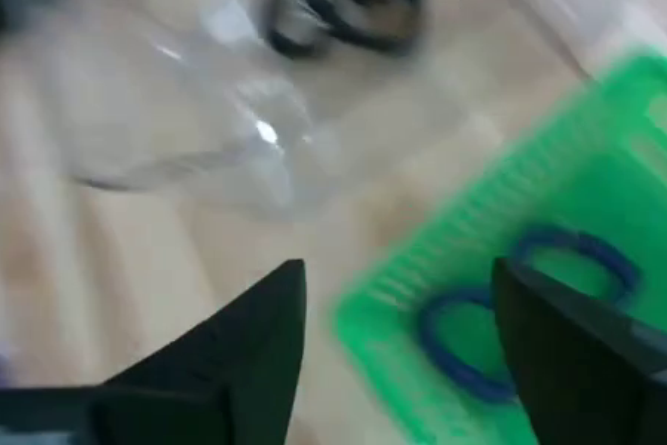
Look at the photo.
Query: my fingertips and the green bin at (632, 220), less than 20 centimeters apart? Reply YES or NO.
Result: YES.
